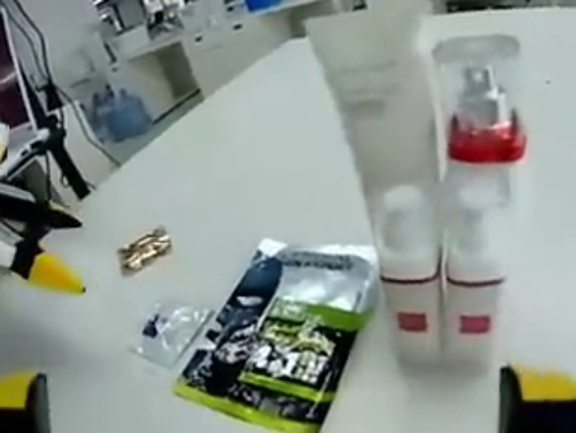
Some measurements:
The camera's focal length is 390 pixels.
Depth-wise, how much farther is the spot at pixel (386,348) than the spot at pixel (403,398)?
3.2 cm
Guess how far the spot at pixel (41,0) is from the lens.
311.4 cm
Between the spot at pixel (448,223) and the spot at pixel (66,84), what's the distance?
417.9 cm
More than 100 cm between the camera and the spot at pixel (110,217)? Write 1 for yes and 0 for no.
0
